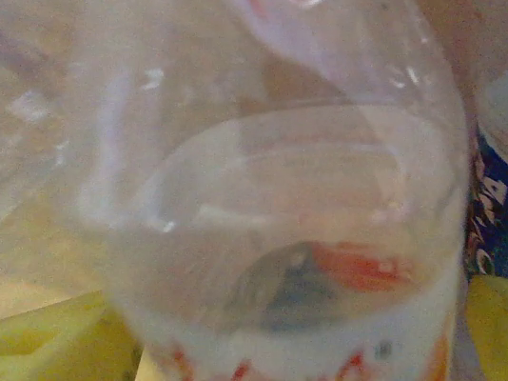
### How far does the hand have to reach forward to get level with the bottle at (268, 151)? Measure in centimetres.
19.0

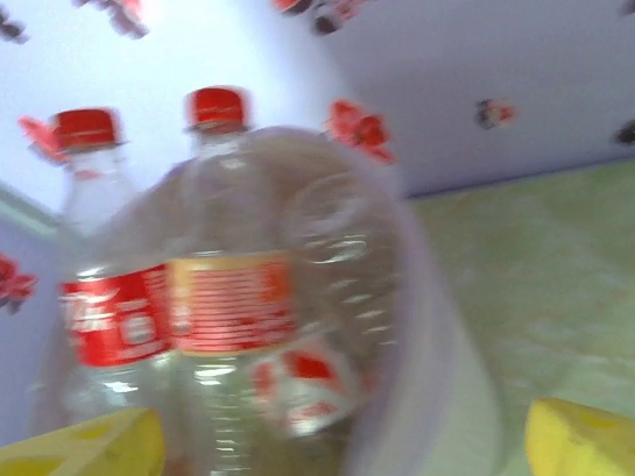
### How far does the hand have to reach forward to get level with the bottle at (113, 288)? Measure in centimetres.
12.5

